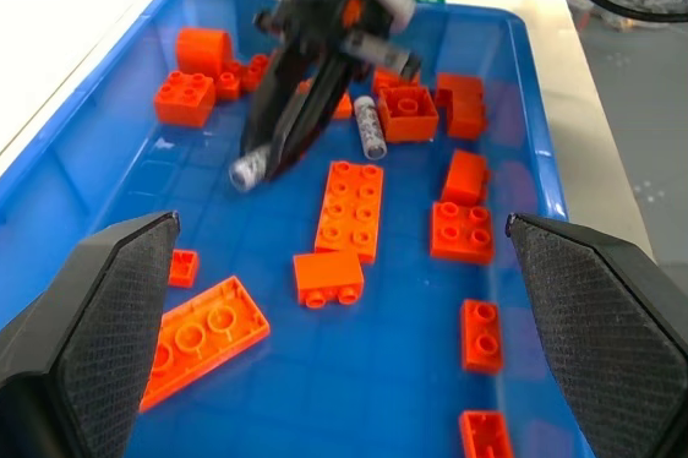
(1) Output the position of the cylinder relative to the camera: x, y, z in centimetres, axes x right, y down, z forward.
Solution: (-2.7, -1.1, 25.1)
